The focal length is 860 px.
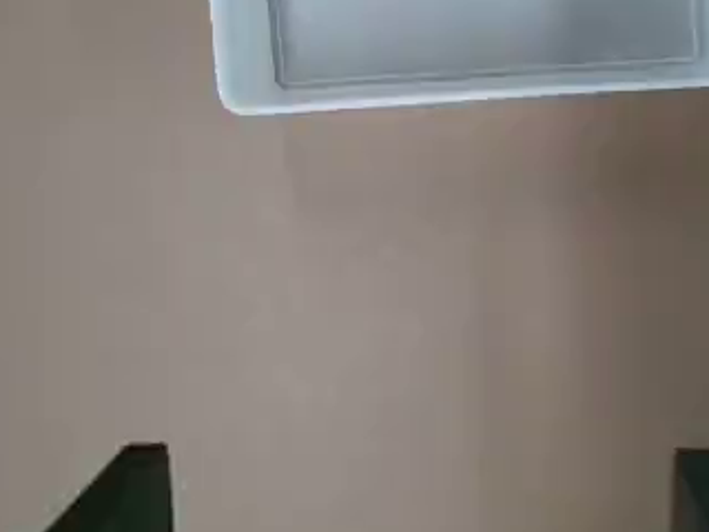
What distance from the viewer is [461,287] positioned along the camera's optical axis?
24.36 inches

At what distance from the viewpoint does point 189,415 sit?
666mm

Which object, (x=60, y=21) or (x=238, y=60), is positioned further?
(x=60, y=21)

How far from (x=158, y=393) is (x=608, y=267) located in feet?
1.117

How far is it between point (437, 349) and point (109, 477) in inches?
19.85

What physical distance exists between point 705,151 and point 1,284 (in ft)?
1.688

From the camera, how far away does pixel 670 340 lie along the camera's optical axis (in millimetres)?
607

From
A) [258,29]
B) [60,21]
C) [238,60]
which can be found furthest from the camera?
[60,21]

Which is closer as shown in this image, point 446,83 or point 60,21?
point 446,83

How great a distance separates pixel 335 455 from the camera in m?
0.658

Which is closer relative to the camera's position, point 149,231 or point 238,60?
point 238,60

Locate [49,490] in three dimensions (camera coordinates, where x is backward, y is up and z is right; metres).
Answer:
(-0.693, -0.165, -0.223)

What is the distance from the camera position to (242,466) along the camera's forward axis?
0.669 m

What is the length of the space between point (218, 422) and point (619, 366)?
0.973 ft

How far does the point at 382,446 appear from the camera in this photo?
65.1 cm

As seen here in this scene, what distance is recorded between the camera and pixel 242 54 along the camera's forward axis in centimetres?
54.6

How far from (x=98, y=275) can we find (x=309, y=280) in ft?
0.499

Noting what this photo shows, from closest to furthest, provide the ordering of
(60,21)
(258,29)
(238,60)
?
(238,60), (258,29), (60,21)

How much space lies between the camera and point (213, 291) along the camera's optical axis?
643 millimetres

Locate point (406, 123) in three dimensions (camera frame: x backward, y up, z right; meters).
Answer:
(-0.599, 0.100, 0.037)

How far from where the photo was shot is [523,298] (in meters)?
0.614

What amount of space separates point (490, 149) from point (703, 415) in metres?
0.252

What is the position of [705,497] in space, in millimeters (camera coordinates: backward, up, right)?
(-118, -33, 49)
